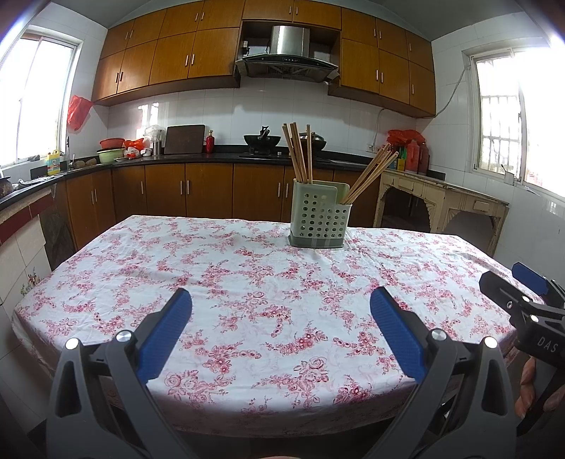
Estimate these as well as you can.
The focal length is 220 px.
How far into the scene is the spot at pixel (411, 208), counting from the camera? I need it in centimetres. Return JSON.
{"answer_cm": 170.4}
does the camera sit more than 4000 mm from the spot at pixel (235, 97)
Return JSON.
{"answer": false}
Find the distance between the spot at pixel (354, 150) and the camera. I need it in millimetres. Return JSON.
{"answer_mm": 2063}
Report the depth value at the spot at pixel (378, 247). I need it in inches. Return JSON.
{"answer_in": 20.2}
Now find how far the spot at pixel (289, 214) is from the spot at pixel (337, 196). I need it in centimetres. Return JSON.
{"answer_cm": 119.3}
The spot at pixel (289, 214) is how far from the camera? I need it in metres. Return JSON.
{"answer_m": 1.689}
